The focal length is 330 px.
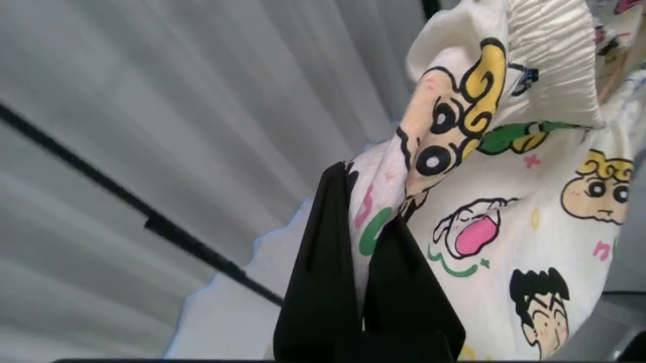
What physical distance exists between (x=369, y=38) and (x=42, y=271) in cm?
146.2

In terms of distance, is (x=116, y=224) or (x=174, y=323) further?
(x=174, y=323)

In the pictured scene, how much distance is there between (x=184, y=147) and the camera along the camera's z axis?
3.799 ft

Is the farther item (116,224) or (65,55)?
(116,224)

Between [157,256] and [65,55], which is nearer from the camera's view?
[65,55]

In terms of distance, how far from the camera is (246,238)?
57.35 inches

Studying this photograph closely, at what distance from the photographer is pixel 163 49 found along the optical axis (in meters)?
0.959

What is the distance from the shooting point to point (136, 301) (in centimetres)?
137.2

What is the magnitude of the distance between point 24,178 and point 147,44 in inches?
20.31

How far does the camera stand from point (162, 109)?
1.049 m

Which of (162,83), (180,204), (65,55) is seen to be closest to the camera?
(65,55)

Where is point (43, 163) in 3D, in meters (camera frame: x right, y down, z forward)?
(-0.784, -0.060, 0.929)

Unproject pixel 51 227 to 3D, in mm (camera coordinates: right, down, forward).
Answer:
(-856, 137, 1046)

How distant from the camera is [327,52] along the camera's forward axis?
4.063 ft

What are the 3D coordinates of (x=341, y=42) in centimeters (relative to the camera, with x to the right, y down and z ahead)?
(8.8, -54.4, 125.0)

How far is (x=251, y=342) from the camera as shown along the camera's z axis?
1166mm

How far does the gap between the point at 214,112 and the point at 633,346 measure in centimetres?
121.4

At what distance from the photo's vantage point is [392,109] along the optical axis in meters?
1.621

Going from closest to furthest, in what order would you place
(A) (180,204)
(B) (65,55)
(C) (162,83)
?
(B) (65,55), (C) (162,83), (A) (180,204)

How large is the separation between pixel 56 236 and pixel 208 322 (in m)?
0.608

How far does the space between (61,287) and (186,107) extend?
2.583 ft

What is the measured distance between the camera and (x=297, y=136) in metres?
1.421

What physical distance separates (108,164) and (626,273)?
149.4cm
